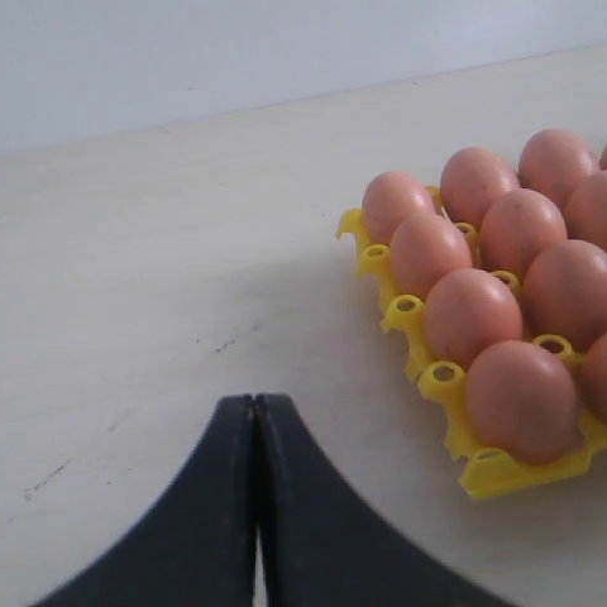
Input: How far apart sideways are the gripper tips and the yellow tray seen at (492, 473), and in what direction? In centimeters, please.
Output: right: 9.3 cm
Input: How far to the left or right of where the gripper is pointing is the brown egg seen at (573, 296)? In centimeters, please.
Output: right: 13.7 cm
Input: Suppose you drive the end effector forward by 4.9 cm. Would you still come up short of the yellow tray?
Output: yes
